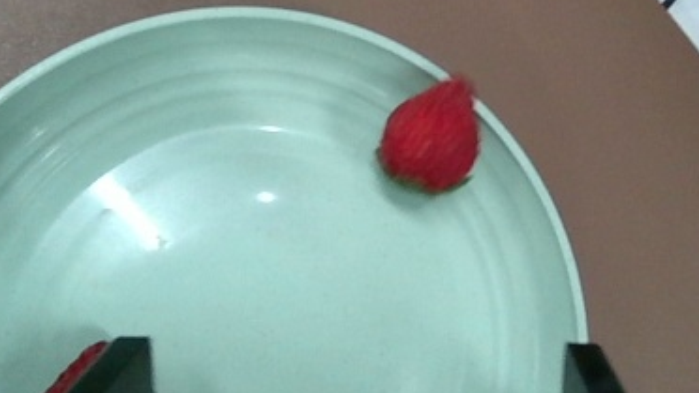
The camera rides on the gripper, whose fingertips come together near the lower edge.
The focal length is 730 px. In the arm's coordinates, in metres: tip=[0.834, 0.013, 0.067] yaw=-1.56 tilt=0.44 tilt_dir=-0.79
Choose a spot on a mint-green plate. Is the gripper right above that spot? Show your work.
Mint-green plate: at (175, 183)
Spot straight below the gripper: (308, 359)
Gap right in the picture ~ -0.040 m
Gap up in the picture ~ 0.052 m
Picture right, in the arm's axes = (cos(yaw), sin(yaw)) = (cos(-1.56), sin(-1.56)) = (0.011, -1.000)
Picture up, in the arm's axes = (-sin(yaw), cos(yaw)) = (1.000, 0.011)
Move = gap right * picture right + gap up * picture up = -0.040 * (0.011, -1.000) + 0.052 * (1.000, 0.011) = (0.052, 0.041) m
Goal = tip + move = (0.834, 0.013) + (0.052, 0.041) = (0.886, 0.054) m
Length of the move = sqrt(0.052**2 + 0.041**2) = 0.066 m
Lined up (within 0.02 m)? 0.066 >= 0.02, so no
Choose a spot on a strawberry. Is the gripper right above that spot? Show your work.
Strawberry: at (429, 140)
Spot straight below the gripper: (308, 359)
Gap right in the picture ~ 0.032 m
Gap up in the picture ~ 0.065 m
Picture right, in the arm's axes = (cos(yaw), sin(yaw)) = (cos(-1.56), sin(-1.56)) = (0.011, -1.000)
Picture up, in the arm's axes = (-sin(yaw), cos(yaw)) = (1.000, 0.011)
Move = gap right * picture right + gap up * picture up = 0.032 * (0.011, -1.000) + 0.065 * (1.000, 0.011) = (0.065, -0.031) m
Goal = tip + move = (0.834, 0.013) + (0.065, -0.031) = (0.899, -0.018) m
Length of the move = sqrt(0.065**2 + (-0.031)**2) = 0.072 m
Lined up (within 0.02 m)? 0.072 >= 0.02, so no
